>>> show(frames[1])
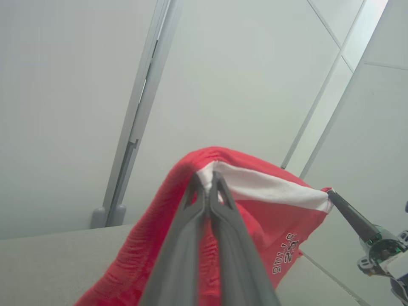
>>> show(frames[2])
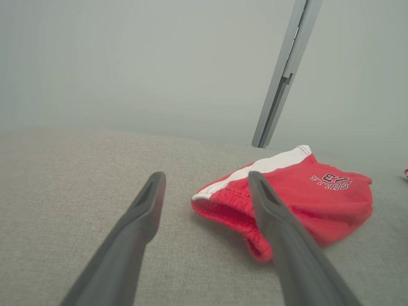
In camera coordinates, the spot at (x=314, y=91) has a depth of 67.5 cm.
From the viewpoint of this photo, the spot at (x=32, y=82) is 62.8 cm away.
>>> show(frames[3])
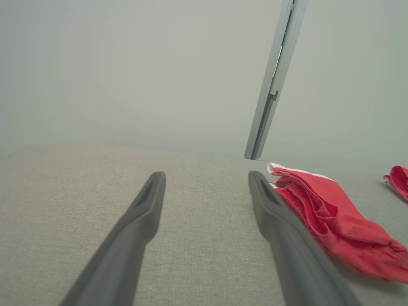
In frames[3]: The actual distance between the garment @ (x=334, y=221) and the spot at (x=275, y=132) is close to 59.9 cm.
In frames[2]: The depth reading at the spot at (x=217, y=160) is 36.5 cm.
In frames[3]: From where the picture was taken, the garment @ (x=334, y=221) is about 20.9 cm away.
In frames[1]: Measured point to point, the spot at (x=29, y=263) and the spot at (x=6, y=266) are 2.9 cm apart.
